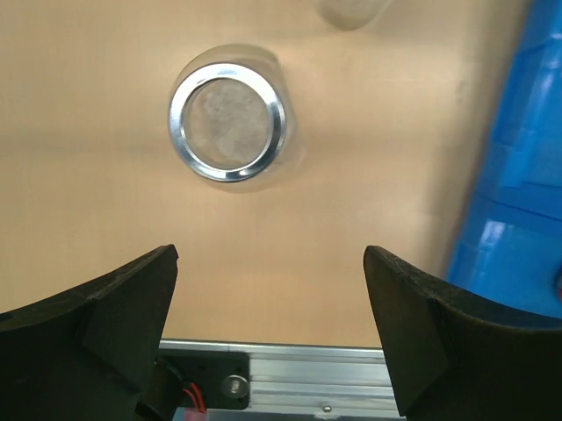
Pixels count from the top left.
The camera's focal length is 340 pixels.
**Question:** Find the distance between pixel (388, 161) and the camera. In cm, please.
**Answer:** 30.6 cm

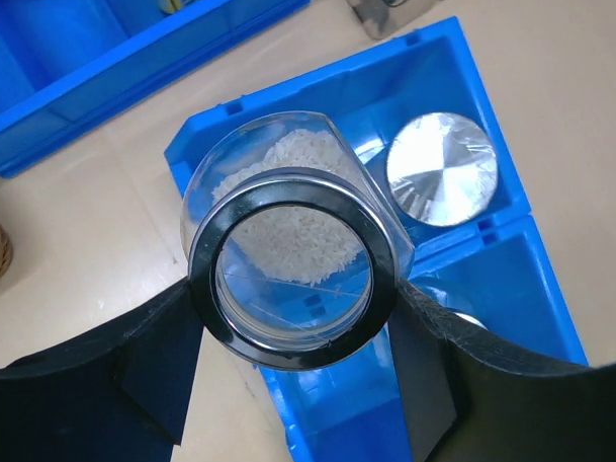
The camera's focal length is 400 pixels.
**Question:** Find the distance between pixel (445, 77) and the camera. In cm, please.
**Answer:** 29.9 cm

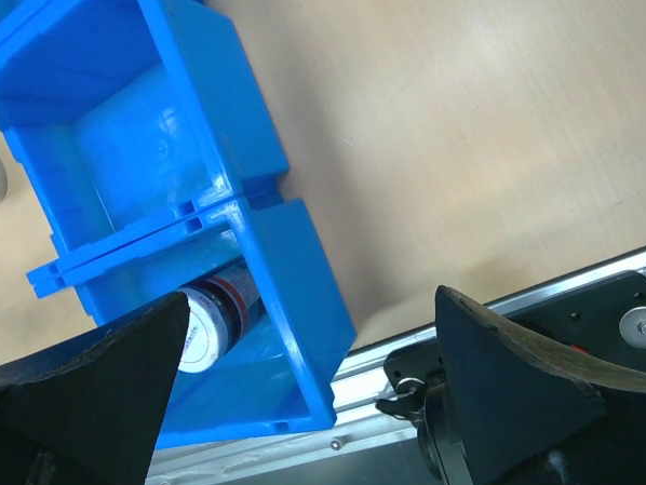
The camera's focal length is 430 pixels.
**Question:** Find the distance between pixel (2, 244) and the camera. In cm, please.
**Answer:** 49.5 cm

